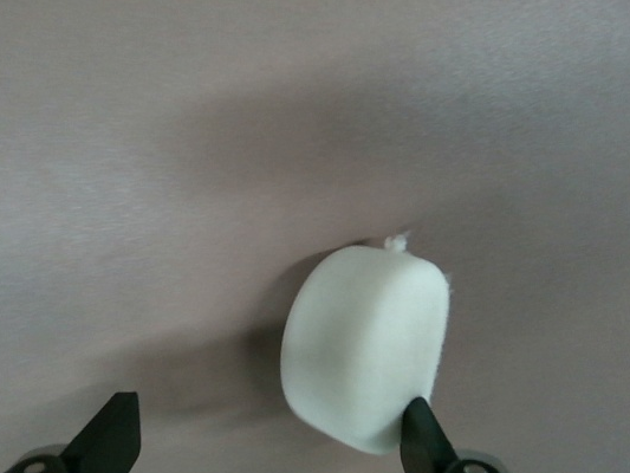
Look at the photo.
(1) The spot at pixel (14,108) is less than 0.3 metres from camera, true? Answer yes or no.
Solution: Yes.
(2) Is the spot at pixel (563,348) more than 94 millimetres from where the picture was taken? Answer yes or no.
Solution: Yes.
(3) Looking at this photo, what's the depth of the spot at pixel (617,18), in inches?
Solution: 6.4
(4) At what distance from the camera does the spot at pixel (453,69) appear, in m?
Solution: 0.157
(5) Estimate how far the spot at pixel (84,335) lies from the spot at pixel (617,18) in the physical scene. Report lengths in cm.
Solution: 21.2
